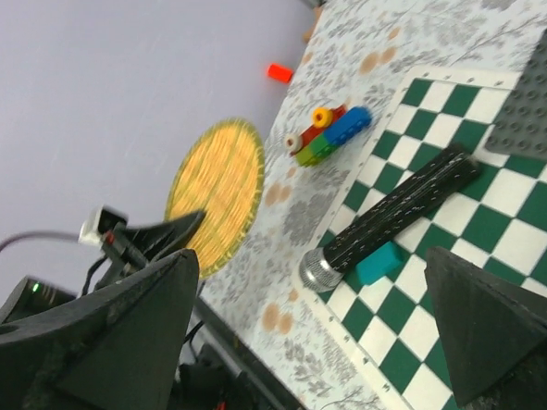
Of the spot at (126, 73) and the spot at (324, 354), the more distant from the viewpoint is the spot at (126, 73).
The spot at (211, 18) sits 825 millimetres from the camera.
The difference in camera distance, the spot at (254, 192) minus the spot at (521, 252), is 76 millimetres.
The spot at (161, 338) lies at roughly 118 millimetres from the camera.
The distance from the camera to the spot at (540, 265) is 286 millimetres.
